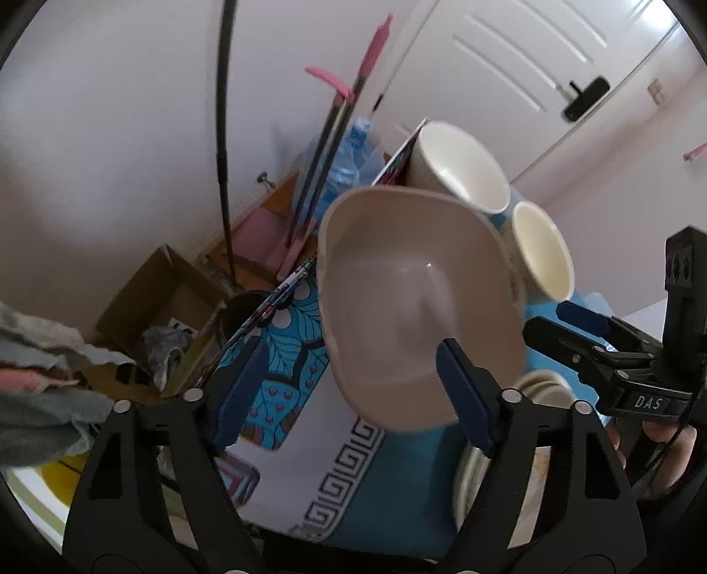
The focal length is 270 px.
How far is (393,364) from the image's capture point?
0.192m

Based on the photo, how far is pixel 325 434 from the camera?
16.8 cm

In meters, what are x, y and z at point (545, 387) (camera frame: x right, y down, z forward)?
(0.183, 0.101, 0.194)

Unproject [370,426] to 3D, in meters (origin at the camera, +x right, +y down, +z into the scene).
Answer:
(0.014, 0.107, 0.180)

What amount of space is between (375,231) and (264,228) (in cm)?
94.1

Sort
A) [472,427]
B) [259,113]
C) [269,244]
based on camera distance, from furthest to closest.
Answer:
[269,244]
[259,113]
[472,427]

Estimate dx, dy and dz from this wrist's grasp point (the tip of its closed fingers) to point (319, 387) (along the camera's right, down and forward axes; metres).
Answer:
(-0.022, 0.040, 0.049)

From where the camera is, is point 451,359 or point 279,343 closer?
point 451,359

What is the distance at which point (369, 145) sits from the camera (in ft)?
2.894

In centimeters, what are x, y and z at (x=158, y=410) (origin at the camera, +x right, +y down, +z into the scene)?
(-6.1, 4.2, 6.3)

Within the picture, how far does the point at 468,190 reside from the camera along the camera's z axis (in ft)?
0.971

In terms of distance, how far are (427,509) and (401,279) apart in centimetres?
20.1

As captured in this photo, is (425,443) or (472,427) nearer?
(472,427)

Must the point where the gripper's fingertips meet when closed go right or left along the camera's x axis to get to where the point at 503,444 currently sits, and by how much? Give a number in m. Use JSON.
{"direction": "right", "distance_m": 0.039}

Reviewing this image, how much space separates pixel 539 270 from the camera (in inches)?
11.16

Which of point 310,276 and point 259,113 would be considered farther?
point 259,113

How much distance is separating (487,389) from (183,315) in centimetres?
91.0

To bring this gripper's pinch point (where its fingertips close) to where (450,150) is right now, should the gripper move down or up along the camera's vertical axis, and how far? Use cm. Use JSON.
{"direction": "up", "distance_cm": 19.0}

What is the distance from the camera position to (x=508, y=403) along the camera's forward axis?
0.065 m

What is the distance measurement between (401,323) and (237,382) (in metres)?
0.149

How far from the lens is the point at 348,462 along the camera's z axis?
163 millimetres

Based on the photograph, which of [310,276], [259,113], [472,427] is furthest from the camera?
[259,113]

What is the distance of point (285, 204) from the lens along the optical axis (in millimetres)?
1140

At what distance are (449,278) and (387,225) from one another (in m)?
0.075

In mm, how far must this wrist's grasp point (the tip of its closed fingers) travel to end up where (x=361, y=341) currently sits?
63

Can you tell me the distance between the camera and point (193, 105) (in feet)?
1.320

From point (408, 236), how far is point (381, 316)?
7.0 cm
